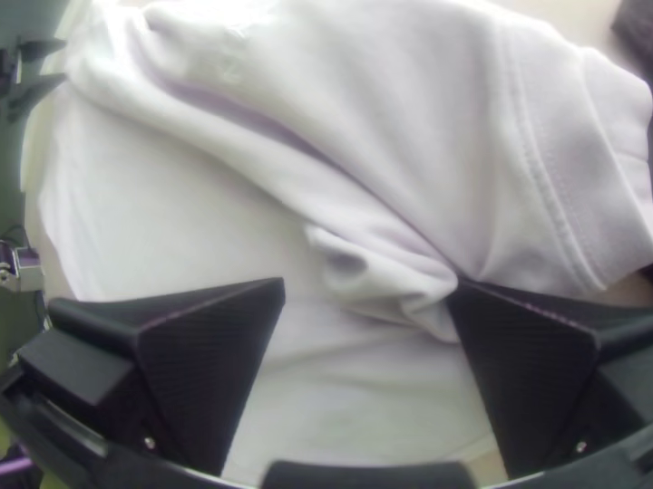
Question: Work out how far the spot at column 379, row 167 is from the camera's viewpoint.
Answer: 96 millimetres

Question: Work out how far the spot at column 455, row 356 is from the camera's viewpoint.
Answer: 100 millimetres

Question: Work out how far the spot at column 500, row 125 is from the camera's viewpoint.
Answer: 75 millimetres

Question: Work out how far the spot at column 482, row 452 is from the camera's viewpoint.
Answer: 100 millimetres

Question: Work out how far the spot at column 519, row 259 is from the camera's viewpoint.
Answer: 81 millimetres

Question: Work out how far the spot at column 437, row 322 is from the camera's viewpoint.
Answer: 96 millimetres

